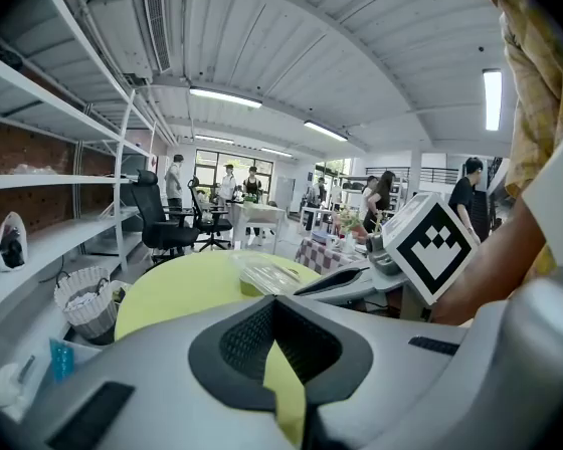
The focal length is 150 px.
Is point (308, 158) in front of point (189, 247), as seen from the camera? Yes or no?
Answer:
No.
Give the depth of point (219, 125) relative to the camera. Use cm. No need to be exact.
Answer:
386 cm.
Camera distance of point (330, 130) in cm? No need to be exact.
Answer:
298 cm.
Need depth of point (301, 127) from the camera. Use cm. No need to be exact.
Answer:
369 cm.
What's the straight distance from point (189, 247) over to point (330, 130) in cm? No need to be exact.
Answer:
368 cm.
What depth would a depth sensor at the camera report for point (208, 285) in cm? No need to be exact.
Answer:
39 cm.
